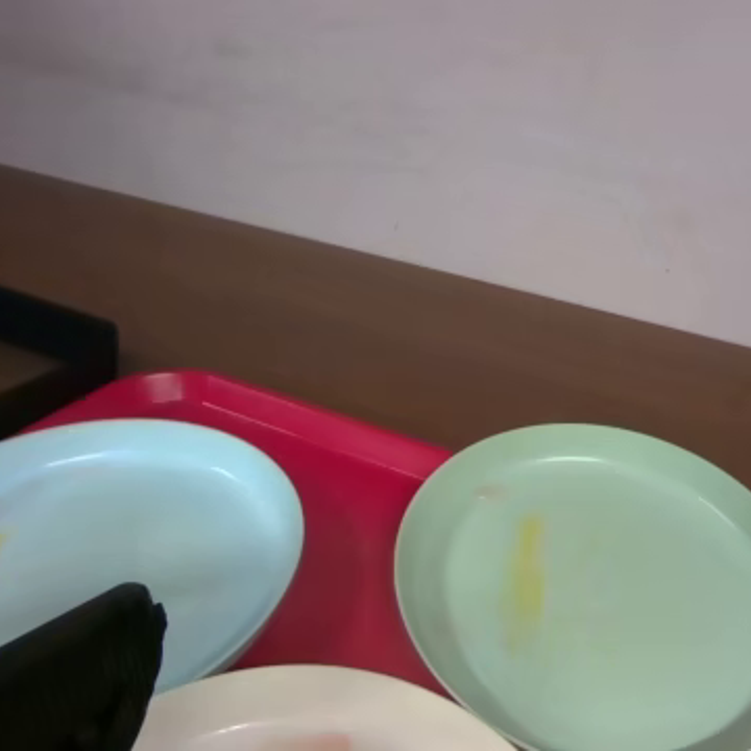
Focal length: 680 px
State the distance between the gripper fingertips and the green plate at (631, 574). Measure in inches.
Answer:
The green plate at (631, 574) is 9.4 in away.
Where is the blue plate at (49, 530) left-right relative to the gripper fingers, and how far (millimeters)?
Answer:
195 mm left or so.
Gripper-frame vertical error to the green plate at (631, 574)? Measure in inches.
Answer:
It's 5.8 in down in the gripper's frame.
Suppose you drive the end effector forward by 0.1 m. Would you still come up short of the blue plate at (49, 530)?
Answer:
Yes
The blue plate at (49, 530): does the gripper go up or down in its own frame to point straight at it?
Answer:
The gripper should go down.
